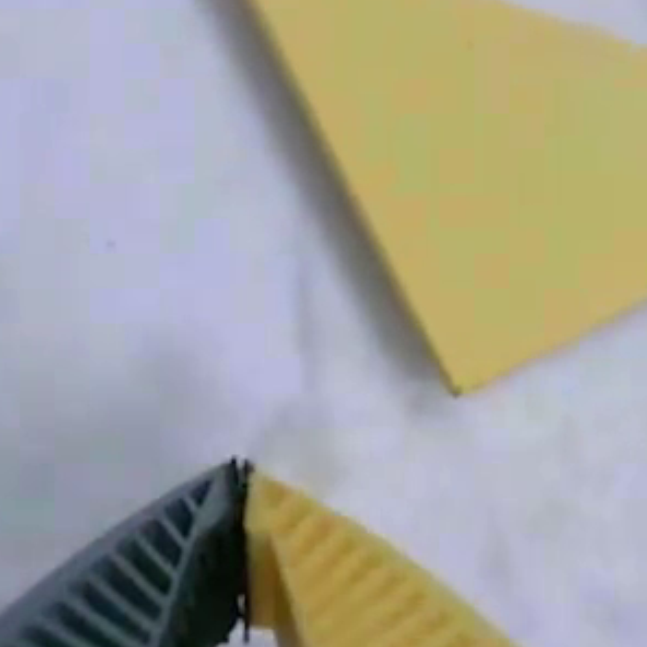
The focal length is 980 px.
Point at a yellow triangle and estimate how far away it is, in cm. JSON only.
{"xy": [545, 171], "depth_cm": 12.7}
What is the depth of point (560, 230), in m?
0.127
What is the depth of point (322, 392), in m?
0.138
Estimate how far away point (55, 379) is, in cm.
13.9
